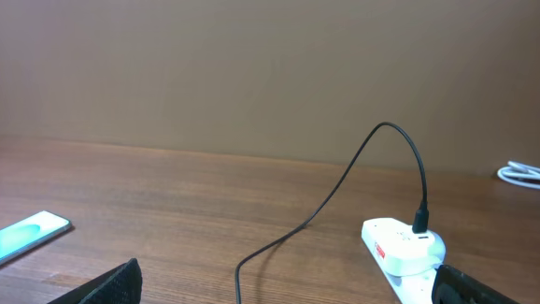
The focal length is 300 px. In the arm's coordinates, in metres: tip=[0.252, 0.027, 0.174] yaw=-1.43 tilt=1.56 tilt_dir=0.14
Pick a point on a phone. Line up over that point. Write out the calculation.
Phone: at (23, 235)
Where the gripper would land: below the picture
Error right in the picture ≈ -0.336 m
Error up in the picture ≈ 0.237 m
Picture right, in the arm's axes = (cos(yaw), sin(yaw)) = (cos(-1.43), sin(-1.43)) = (0.140, -0.990)
Picture up, in the arm's axes = (-sin(yaw), cos(yaw)) = (0.990, 0.140)
Move = error right · picture right + error up · picture up = -0.336 · (0.140, -0.990) + 0.237 · (0.990, 0.140) = (0.188, 0.366) m
New position = tip + move = (0.252, 0.027) + (0.188, 0.366) = (0.440, 0.393) m
Length of the move = √(0.188² + 0.366²) = 0.411 m
Lined up before moving (within 0.02 m)? 0.411 ≥ 0.02, so no
